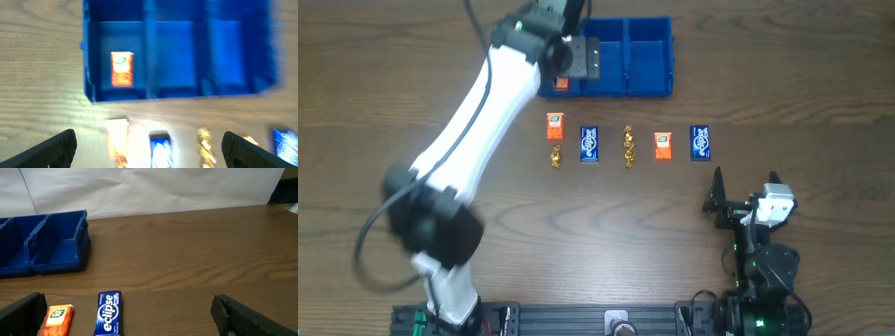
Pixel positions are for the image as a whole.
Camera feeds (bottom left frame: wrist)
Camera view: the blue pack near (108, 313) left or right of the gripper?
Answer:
left
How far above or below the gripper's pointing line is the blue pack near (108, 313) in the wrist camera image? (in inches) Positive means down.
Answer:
5.7
